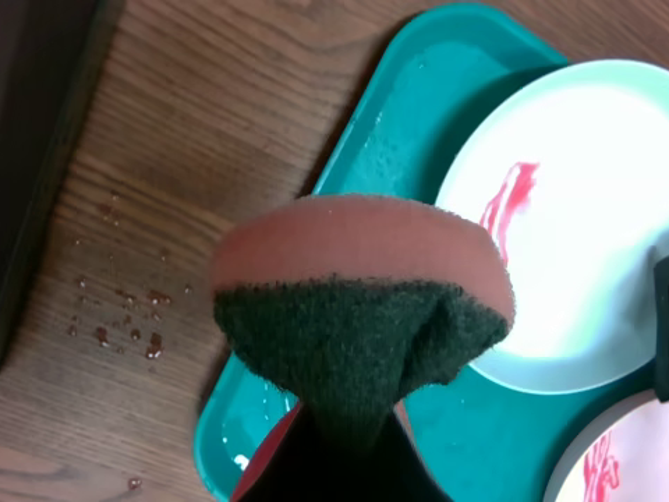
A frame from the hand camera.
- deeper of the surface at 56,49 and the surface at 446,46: surface at 446,46
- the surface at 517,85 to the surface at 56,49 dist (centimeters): 23.3
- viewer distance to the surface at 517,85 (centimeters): 25.0
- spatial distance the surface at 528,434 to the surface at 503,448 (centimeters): 1.9
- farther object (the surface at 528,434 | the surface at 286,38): surface at 528,434
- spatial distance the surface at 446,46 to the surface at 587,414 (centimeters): 25.6
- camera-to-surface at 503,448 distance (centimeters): 29.5
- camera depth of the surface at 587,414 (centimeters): 30.2
